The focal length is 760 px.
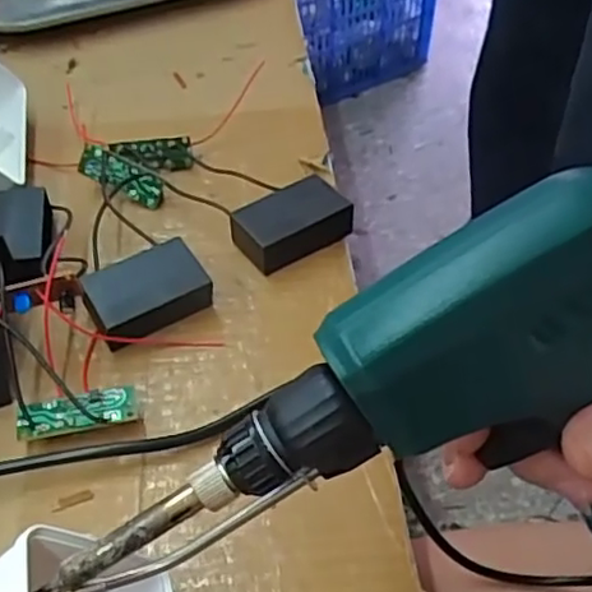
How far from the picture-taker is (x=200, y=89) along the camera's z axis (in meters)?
0.449

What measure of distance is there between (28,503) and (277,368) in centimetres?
10.5

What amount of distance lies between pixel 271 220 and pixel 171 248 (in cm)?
4.7

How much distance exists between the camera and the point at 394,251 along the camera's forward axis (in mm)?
1521

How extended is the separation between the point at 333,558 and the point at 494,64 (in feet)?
3.134

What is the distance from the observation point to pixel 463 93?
2.027 m

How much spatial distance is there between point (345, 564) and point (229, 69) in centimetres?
31.5

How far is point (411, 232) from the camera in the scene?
155.6 cm

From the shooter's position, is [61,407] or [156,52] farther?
[156,52]

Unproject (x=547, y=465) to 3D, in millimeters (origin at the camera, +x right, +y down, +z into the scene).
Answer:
(77, 52, 237)

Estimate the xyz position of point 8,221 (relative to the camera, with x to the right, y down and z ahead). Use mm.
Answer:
(-133, -34, 349)

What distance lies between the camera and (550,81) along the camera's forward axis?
1.135 m

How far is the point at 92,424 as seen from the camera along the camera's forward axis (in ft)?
0.884

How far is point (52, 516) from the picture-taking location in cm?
25.5

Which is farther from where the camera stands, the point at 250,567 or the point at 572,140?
the point at 572,140

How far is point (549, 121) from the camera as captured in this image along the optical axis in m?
1.203

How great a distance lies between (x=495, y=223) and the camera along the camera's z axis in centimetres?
18.3

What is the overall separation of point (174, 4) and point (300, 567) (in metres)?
0.388

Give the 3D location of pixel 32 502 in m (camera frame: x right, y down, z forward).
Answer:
(-0.093, 0.073, 0.258)

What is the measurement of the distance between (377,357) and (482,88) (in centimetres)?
101.5

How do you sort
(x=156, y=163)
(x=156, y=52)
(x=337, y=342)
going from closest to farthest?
1. (x=337, y=342)
2. (x=156, y=163)
3. (x=156, y=52)

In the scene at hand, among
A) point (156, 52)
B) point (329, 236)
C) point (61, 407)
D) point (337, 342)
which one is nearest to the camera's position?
point (337, 342)
